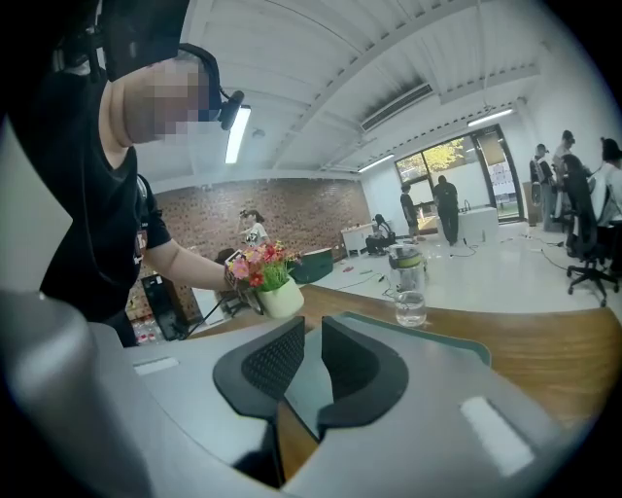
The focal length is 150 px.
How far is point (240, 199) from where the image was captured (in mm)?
2787

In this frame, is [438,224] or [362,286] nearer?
[362,286]

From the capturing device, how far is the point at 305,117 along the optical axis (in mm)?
1941

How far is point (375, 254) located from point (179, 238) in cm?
434.0

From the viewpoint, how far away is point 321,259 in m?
3.180

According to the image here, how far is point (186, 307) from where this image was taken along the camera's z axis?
78.88 inches

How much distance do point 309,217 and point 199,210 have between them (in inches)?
98.40

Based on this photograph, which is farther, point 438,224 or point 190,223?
point 438,224

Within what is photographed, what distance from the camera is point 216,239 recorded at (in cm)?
246.4

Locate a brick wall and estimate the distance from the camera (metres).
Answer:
[292,209], 3.486 metres

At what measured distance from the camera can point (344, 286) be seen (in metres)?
2.331

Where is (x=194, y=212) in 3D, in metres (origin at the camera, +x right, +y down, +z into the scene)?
(-2.205, -0.599, 2.254)

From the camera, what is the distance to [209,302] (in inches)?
77.48

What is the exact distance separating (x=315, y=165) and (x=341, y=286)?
3392 millimetres

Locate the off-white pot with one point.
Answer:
(279, 297)

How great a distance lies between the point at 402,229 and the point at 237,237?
487.8cm

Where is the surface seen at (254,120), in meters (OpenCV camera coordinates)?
(-0.927, -1.942, 1.783)

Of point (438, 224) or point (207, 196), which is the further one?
point (438, 224)

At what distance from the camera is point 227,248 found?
2581mm
